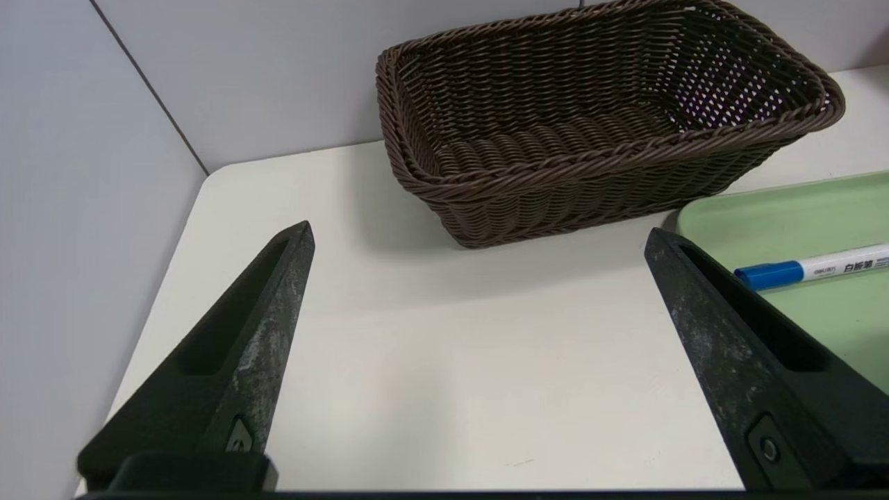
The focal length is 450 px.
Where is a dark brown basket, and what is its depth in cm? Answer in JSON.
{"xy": [575, 117], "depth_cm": 44.1}
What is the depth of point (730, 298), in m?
0.09
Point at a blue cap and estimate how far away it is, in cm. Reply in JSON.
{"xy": [764, 276], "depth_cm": 29.5}
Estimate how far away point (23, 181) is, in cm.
27.7
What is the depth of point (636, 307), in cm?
31.1
